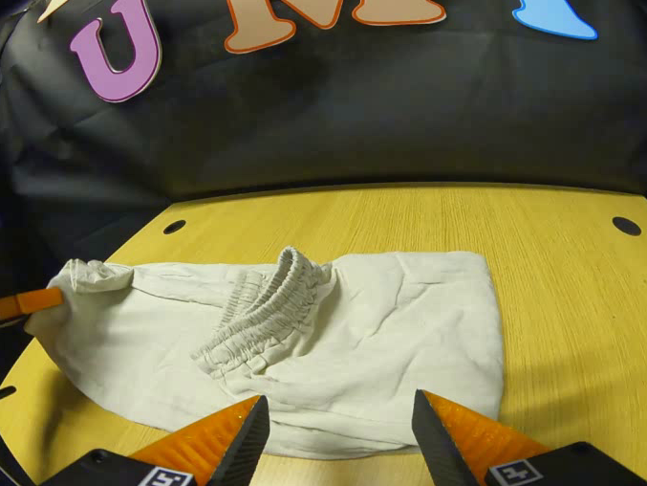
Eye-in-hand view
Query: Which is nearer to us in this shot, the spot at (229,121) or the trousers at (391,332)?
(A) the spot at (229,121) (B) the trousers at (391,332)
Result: (B)
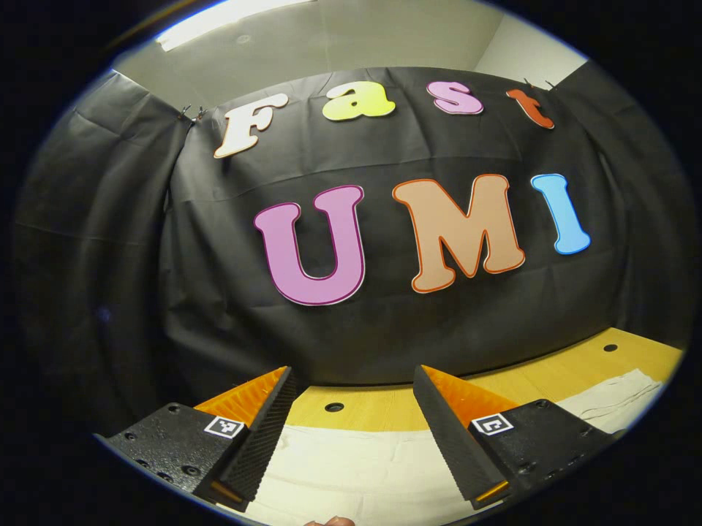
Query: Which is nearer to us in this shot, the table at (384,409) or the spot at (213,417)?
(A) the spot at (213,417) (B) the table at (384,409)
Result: (A)
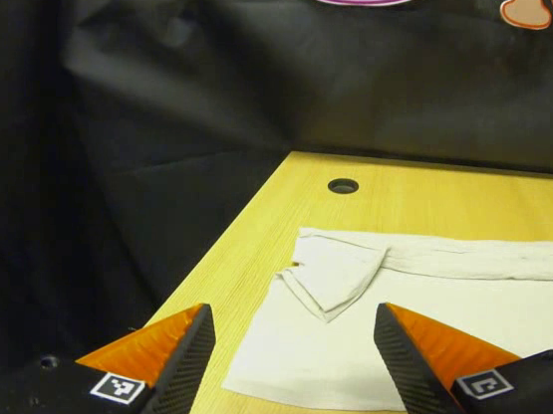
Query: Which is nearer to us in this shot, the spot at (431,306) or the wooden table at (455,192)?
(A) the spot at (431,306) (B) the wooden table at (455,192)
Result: (A)
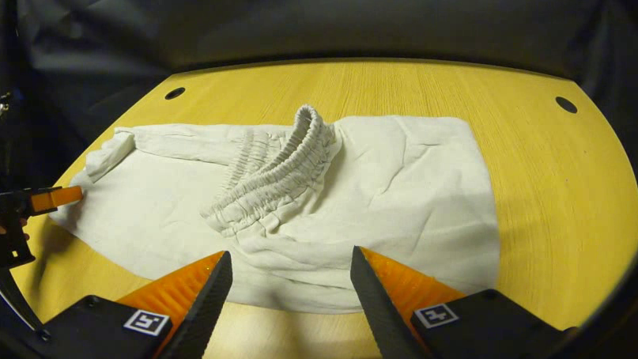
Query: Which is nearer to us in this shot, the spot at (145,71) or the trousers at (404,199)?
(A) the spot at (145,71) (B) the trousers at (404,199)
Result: (B)
